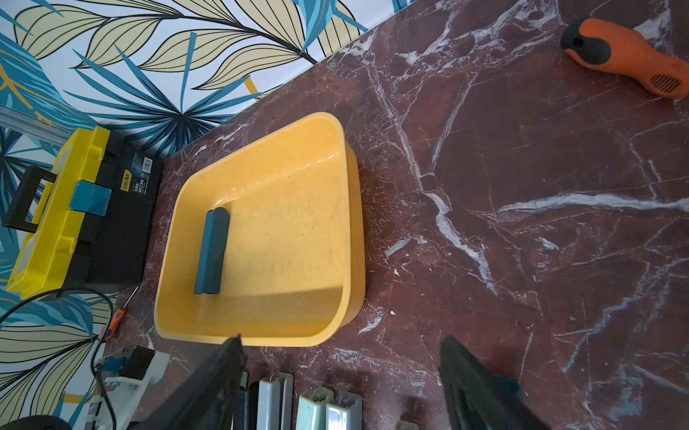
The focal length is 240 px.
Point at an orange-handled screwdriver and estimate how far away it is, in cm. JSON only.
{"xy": [120, 312], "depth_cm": 57.2}
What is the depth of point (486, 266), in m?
0.230
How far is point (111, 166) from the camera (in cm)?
57.6
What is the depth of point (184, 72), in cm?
49.9
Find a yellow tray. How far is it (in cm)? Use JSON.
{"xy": [285, 184], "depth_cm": 40.0}
